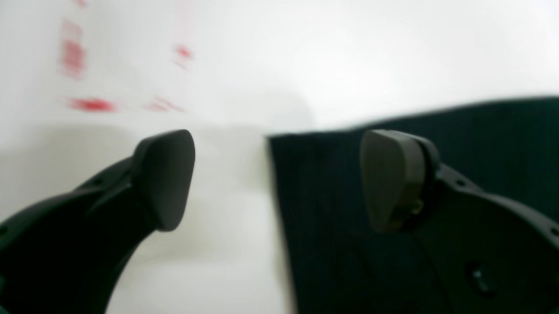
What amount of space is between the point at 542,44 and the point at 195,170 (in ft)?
0.76

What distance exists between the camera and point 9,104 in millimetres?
150

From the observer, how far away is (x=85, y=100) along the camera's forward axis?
0.489 ft

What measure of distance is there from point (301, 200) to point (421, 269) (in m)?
0.08

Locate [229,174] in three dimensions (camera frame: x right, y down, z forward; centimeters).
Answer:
(-3.3, 0.9, 14.7)

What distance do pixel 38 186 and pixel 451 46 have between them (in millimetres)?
275

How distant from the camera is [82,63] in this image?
0.491 feet

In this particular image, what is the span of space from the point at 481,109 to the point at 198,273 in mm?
202

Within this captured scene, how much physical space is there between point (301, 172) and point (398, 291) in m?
0.09

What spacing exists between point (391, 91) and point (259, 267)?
136 millimetres

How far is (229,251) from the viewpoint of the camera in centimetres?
14.6

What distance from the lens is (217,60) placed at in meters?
0.15

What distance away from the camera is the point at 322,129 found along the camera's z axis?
14.6 centimetres

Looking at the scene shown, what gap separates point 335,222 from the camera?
145 mm

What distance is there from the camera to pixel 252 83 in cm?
14.7

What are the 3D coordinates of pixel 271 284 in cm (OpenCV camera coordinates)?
(-0.8, 7.7, 14.6)

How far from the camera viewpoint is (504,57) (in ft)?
0.47

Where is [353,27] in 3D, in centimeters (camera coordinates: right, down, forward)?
(4.3, -8.2, 14.7)
